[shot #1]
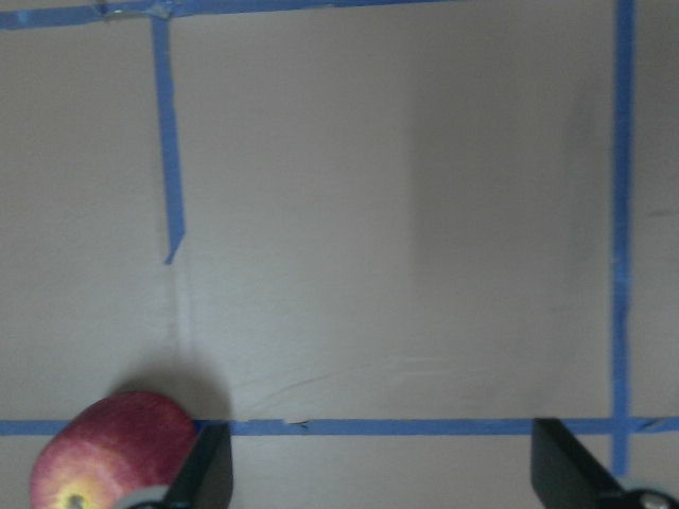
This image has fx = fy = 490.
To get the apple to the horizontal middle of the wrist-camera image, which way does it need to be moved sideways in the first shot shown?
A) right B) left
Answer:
A)
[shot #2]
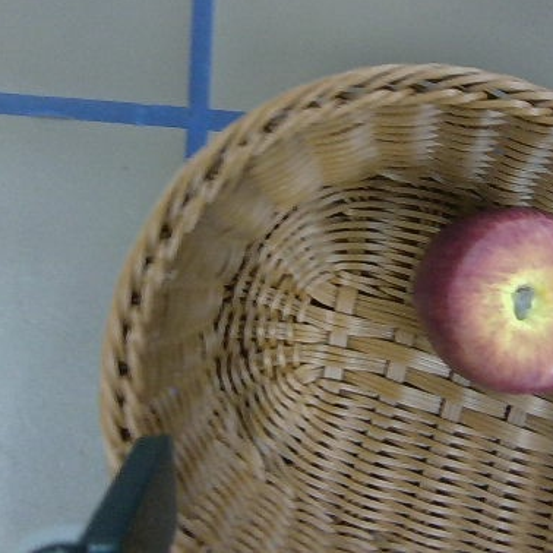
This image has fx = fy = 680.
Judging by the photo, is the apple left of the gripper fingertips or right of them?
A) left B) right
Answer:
B)
